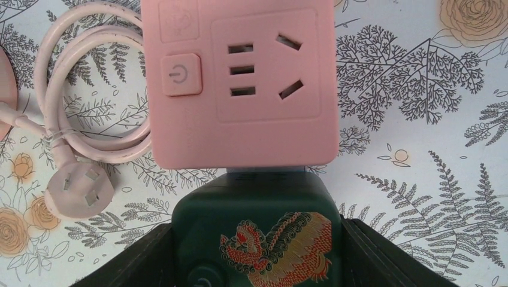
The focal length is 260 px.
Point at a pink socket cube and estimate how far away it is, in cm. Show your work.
Pixel: (240, 53)
Endpoints: (148, 85), (336, 80)
Apparent size = sqrt((336 - 148)**2 + (85 - 80)**2) = 188 px
Actual size ~ 5.7 cm
Distance from the camera = focal length * actual size / apparent size = 260 * 5.7 / 188 = 7.9 cm
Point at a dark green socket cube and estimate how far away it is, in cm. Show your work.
Pixel: (256, 221)
Endpoints: (172, 229), (340, 229)
Apparent size = 340 - 172 = 168 px
Actual size ~ 5.4 cm
Distance from the camera = focal length * actual size / apparent size = 260 * 5.4 / 168 = 8.4 cm
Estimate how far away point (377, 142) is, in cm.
15.4
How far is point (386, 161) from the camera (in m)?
0.154
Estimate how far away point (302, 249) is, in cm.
7.8
